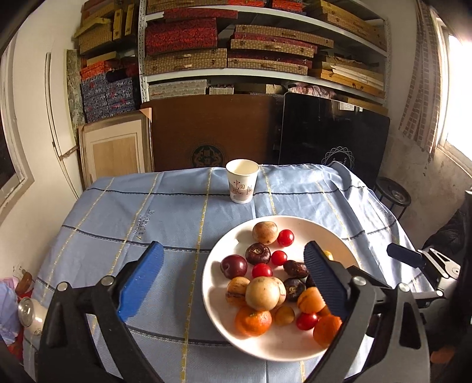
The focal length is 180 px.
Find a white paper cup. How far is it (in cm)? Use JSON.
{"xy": [242, 181], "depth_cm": 37.9}
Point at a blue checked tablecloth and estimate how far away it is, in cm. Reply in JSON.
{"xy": [132, 212], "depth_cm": 38.3}
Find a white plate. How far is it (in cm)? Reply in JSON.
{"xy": [295, 341], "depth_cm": 17.3}
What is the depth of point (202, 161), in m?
1.25
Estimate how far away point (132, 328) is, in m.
0.18
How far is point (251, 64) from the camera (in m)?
0.92
